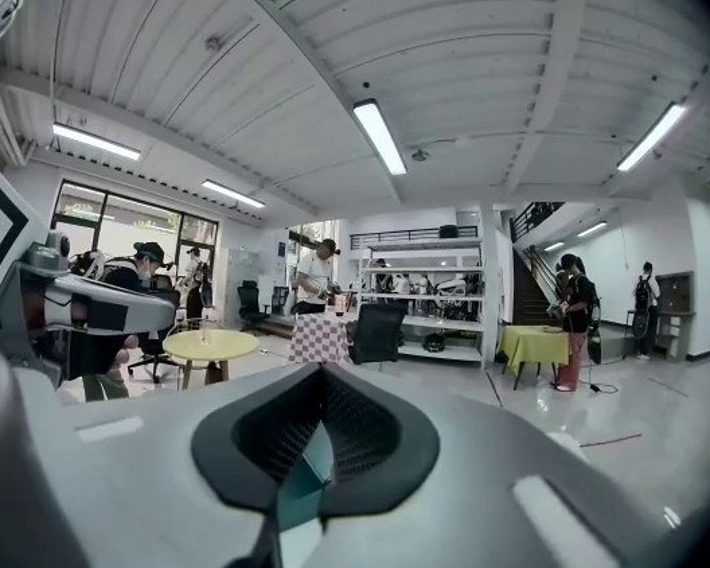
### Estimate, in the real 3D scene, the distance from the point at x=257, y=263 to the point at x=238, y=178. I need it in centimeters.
245.8 cm

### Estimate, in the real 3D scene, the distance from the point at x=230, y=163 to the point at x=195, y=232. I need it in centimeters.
243.3 cm

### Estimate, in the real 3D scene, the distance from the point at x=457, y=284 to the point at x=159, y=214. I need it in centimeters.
582.9 cm

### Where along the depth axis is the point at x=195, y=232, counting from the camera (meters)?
3.814 m

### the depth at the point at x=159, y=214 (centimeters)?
302.9 cm

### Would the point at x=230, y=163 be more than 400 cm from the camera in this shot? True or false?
false

